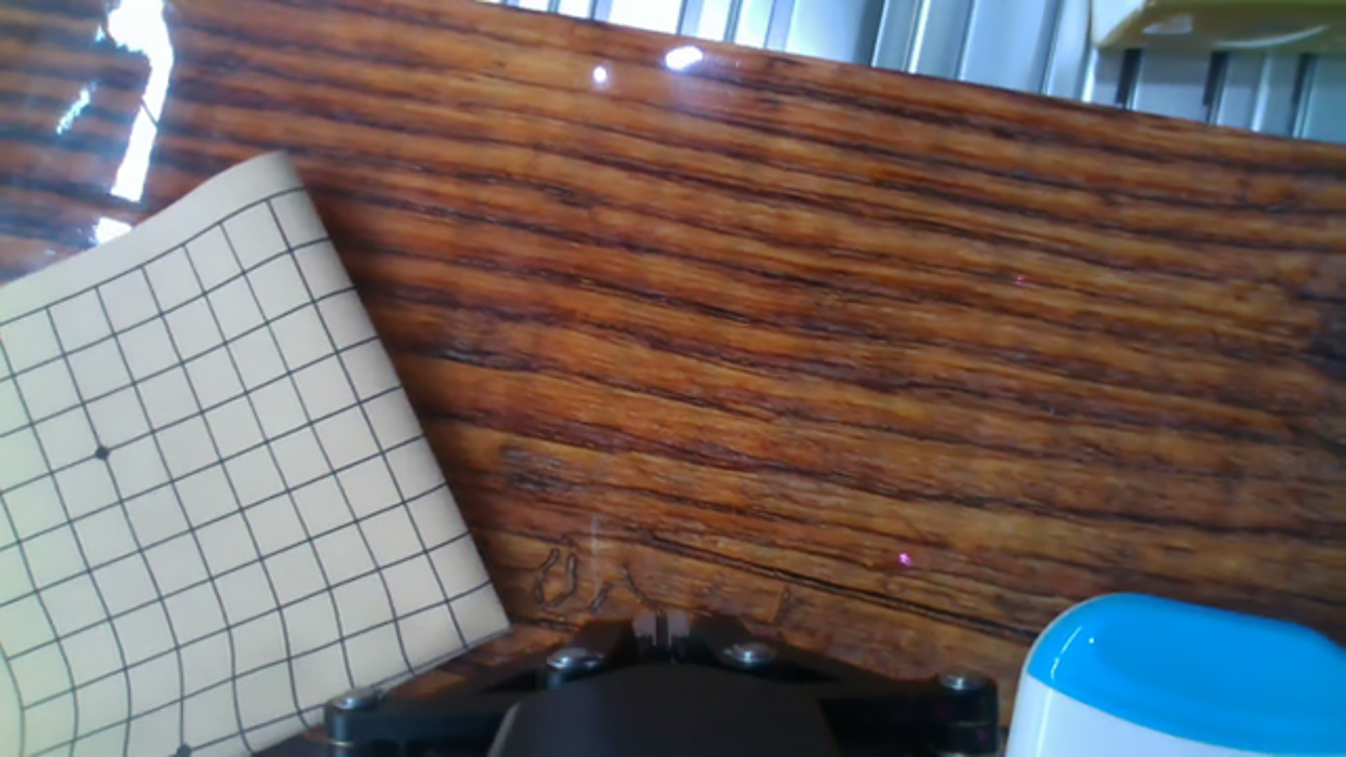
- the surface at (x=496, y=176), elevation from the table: 0.0 cm.
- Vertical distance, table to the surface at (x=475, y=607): 1.8 cm.
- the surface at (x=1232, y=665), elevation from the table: 2.6 cm.
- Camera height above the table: 41.8 cm.
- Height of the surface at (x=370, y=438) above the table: 2.3 cm.
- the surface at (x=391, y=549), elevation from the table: 1.7 cm.
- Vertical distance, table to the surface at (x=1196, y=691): 2.9 cm.
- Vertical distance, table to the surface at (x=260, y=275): 2.5 cm.
